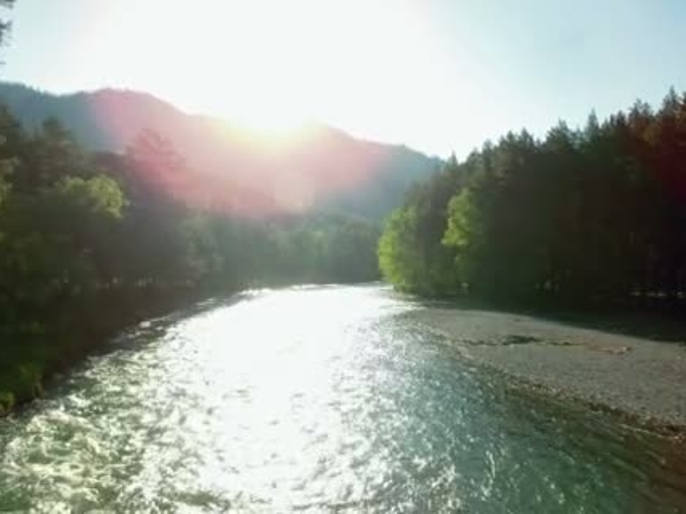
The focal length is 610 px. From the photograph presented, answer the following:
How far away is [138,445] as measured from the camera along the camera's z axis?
72.3 ft

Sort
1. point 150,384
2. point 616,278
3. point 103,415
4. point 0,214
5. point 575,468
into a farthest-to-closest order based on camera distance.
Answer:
point 616,278
point 0,214
point 150,384
point 103,415
point 575,468

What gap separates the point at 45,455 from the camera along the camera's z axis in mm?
21315

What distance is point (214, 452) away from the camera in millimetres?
21359

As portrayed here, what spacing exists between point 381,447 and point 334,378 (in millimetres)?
12498

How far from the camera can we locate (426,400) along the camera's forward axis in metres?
28.2

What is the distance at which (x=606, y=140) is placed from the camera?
72.1 m

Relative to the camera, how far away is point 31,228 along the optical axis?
50101mm

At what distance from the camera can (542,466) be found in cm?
1965

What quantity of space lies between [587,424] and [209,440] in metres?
14.6

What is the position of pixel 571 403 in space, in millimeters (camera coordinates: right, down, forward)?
(10082, 6504, 27094)

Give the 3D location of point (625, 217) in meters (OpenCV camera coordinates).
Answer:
(30.34, -4.23, 65.92)

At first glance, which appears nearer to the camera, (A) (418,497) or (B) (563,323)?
(A) (418,497)

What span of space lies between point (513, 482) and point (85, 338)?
3854 cm

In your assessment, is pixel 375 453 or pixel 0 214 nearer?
pixel 375 453

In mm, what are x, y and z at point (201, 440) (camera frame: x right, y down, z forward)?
(-5329, 6926, 22700)

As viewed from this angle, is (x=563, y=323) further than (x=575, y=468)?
Yes

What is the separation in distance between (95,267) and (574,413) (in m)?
50.8

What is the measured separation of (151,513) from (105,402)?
45.3 feet

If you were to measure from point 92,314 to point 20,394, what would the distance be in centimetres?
3172

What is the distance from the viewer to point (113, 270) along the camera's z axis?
230 feet

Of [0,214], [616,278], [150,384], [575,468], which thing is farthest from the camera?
[616,278]

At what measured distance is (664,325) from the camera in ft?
175
